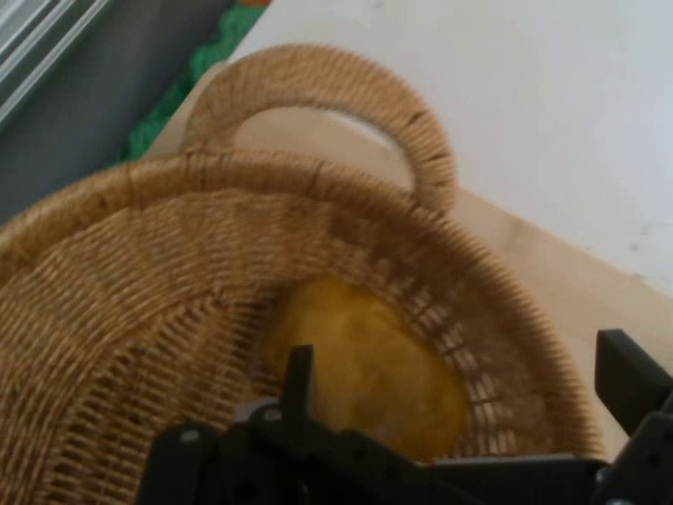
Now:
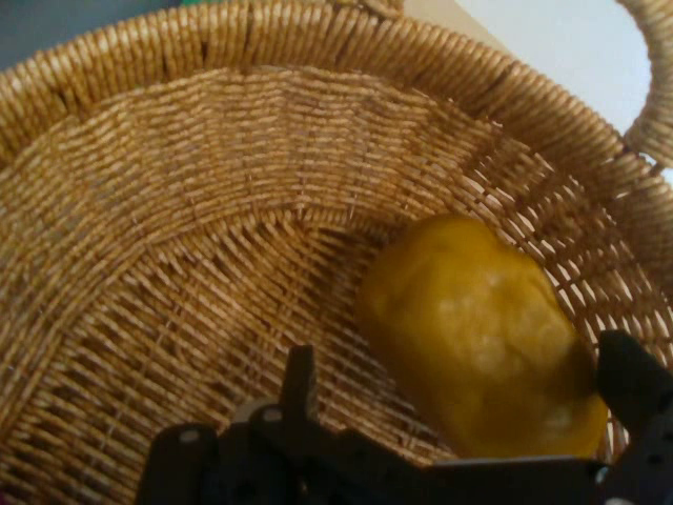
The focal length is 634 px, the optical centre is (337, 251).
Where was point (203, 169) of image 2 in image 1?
[134, 279]
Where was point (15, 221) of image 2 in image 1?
[1, 350]
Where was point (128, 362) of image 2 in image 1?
[106, 436]
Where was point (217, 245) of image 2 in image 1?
[157, 334]
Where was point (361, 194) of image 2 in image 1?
[262, 269]
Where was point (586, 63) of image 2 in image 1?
hidden
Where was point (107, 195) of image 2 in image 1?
[66, 315]
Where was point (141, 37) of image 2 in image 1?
[54, 208]
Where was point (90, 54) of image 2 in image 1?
[22, 228]
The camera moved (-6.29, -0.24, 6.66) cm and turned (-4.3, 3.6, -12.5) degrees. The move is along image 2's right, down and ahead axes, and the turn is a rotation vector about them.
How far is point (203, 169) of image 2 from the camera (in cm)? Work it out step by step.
Same point in image 1: (134, 279)
Lens distortion: small
With the camera's turn undone = (134, 279) rotated by (4.3, -3.6, 12.5) degrees = (93, 182)
Disparity in x = 93 - 203 = -110 px
Pixels from centre = 93 - 337 = -244 px
Depth = (focal length * move right - pixels from centre * move ahead) / disparity = (634 * (-6.29) - (-244) * 6.66) / (-110) = (-3987.86 - (-1625.04)) / (-110) = -2362.82 / (-110) = 21.5 cm
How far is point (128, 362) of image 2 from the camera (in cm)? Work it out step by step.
Same point in image 1: (106, 436)
Lens distortion: small
With the camera's turn undone = (106, 436) rotated by (4.3, -3.6, 12.5) degrees = (34, 331)
Disparity in x = 34 - 128 = -94 px
Pixels from centre = 34 - 337 = -303 px
Depth = (focal length * move right - pixels from centre * move ahead) / disparity = (634 * (-6.29) - (-303) * 6.66) / (-94) = (-3987.86 - (-2017.98)) / (-94) = -1969.88 / (-94) = 21.0 cm
